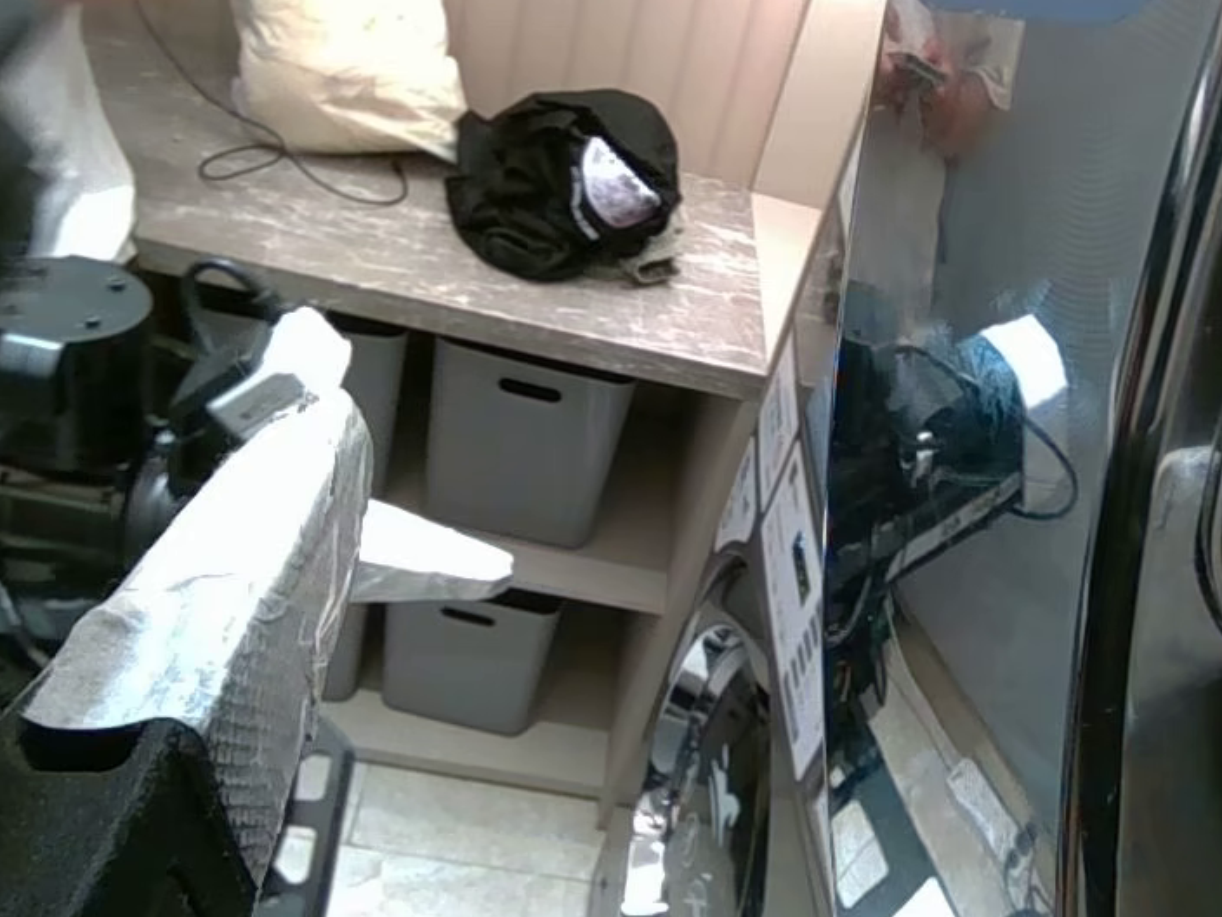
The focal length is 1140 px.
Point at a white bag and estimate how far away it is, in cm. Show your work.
Position in the image: (351, 79)
Endpoints: (237, 25), (443, 12)
Span in the image = √((443 − 237)² + (25 − 12)²) = 206 px
Physical span ≈ 23.5 cm
Depth = focal length × physical span ÷ span in the image = 1140 × 23.5 ÷ 206 = 130.0 cm
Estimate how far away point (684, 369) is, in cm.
123.8
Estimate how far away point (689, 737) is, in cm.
123.4
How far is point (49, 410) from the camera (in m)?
0.408
